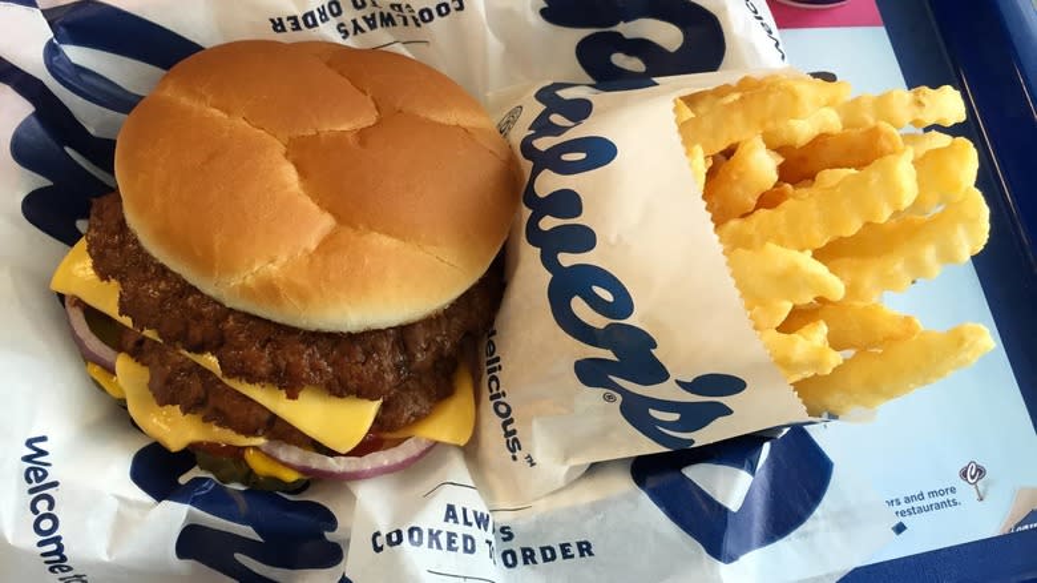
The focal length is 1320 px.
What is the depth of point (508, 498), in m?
0.41
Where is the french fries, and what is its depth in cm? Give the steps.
Pixel: (839, 226)
Edge pixels: (773, 77), (911, 389)
Apparent size = √((911 − 773)² + (389 − 77)²) = 341 px
Real size ≈ 8.7 cm
Distance from the camera = focal length × real size ÷ apparent size = 1320 × 8.7 ÷ 341 = 33.7 cm
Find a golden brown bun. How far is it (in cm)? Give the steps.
Pixel: (315, 181)
Edge pixels: (116, 153), (515, 209)
Apparent size = √((515 − 116)² + (209 − 153)²) = 403 px
Real size ≈ 11.4 cm
Distance from the camera = focal length × real size ÷ apparent size = 1320 × 11.4 ÷ 403 = 37.3 cm
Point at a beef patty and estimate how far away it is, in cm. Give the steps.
Pixel: (278, 345)
Edge pixels: (95, 269), (450, 373)
Apparent size = √((450 − 95)² + (373 − 269)²) = 370 px
Real size ≈ 10.6 cm
Distance from the camera = focal length × real size ÷ apparent size = 1320 × 10.6 ÷ 370 = 37.8 cm
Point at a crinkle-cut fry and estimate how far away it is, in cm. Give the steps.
Pixel: (894, 369)
Edge pixels: (803, 401), (989, 334)
Apparent size = √((989 − 803)² + (401 − 334)²) = 198 px
Real size ≈ 5.0 cm
Distance from the camera = focal length × real size ÷ apparent size = 1320 × 5.0 ÷ 198 = 33.3 cm
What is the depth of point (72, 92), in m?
0.42
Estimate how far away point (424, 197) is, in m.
0.38
